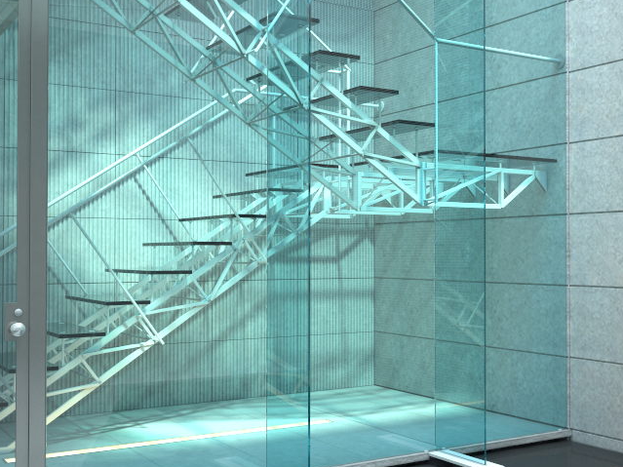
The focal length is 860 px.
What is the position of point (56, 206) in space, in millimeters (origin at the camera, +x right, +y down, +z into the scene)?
(-984, -105, 3426)

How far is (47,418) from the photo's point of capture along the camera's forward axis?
3.39m

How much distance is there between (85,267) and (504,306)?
221 centimetres

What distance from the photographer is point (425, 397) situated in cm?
428

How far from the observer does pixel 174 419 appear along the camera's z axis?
3.64 meters

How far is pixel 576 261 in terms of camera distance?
474 centimetres

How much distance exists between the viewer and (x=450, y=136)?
4.23 metres

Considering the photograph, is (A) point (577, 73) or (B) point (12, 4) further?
(A) point (577, 73)

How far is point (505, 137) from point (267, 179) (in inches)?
57.1

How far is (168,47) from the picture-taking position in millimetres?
3663

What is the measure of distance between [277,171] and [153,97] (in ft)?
1.97

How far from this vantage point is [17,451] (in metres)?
3.34

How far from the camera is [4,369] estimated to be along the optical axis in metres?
3.33

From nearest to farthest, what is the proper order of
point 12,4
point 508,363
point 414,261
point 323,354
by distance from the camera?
point 12,4 → point 323,354 → point 414,261 → point 508,363

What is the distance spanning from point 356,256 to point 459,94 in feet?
3.09

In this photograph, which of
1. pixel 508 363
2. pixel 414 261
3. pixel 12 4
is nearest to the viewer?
pixel 12 4

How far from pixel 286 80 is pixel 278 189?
47 centimetres

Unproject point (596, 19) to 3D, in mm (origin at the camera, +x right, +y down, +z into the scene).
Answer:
(1559, -1176, 4641)

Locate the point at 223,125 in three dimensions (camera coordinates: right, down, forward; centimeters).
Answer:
(-38, -47, 378)

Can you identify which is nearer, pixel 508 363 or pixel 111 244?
pixel 111 244

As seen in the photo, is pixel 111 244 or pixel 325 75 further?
pixel 325 75

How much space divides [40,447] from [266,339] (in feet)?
3.35

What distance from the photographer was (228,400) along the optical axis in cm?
376
